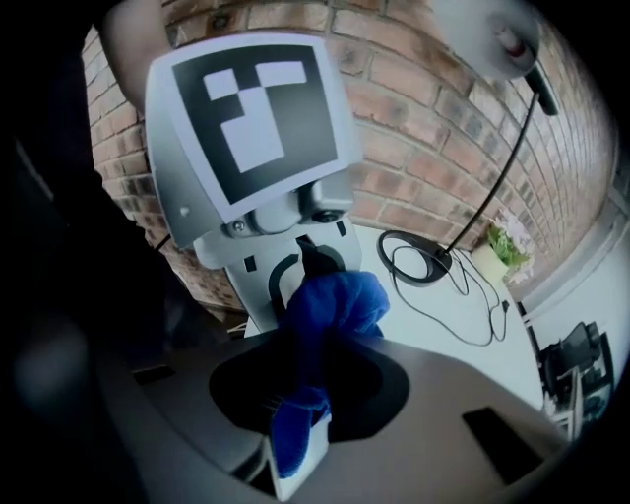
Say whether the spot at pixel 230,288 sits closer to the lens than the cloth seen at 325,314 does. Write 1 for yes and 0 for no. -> 0
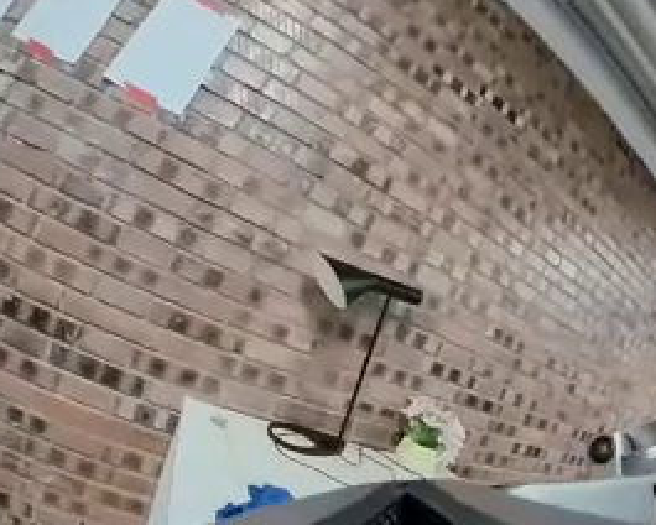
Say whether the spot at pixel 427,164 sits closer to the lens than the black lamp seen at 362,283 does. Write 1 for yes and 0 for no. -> 0
